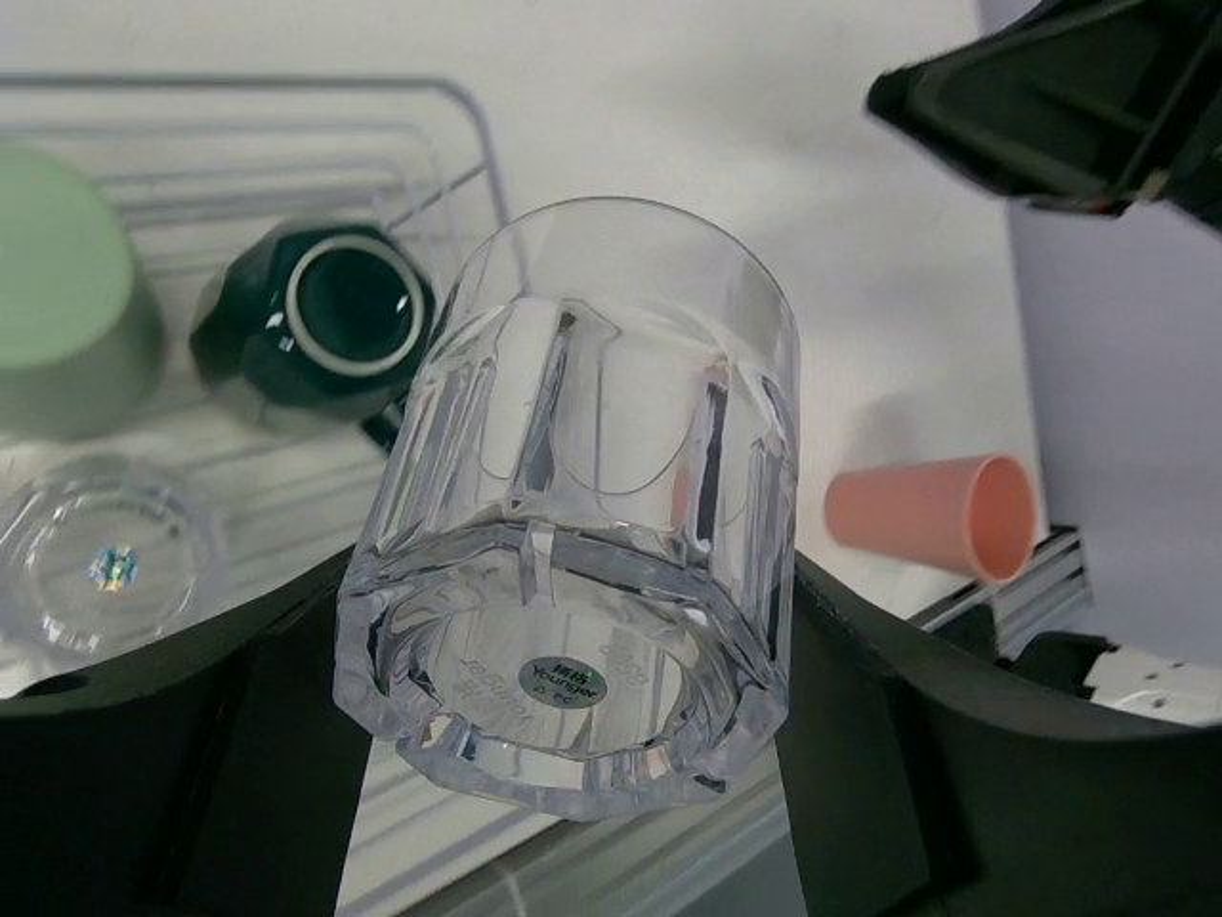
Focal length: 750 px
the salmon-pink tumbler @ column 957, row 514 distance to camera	47.5 cm.
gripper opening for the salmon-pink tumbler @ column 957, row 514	6.9 cm.
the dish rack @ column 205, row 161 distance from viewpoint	35.1 cm.
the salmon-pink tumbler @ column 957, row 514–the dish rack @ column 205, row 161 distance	46.7 cm.
